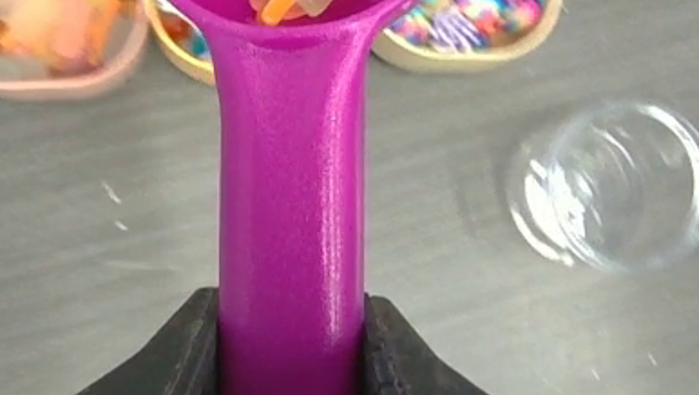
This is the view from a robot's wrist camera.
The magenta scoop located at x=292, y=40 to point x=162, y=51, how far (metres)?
Around 0.302 m.
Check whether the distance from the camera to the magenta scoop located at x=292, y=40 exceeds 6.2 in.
nope
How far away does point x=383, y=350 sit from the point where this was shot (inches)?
The camera is 4.2 in from point x=383, y=350.
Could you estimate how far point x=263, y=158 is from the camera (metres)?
Roughly 0.120 m.
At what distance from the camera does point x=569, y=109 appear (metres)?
That's 0.445 m.
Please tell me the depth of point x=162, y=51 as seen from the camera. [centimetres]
Estimated at 40.3 cm.
